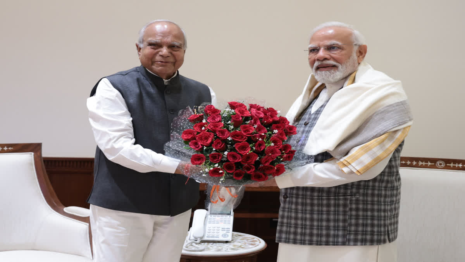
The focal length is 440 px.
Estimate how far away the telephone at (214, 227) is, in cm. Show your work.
Opposite edges: (189, 230), (232, 230)
Actual size across the line of sight ≈ 26.7 cm
Size in pixels = 232 - 189 = 43 px
Depth = focal length * actual size / size in pixels = 440 * 26.7 / 43 = 273.2 cm
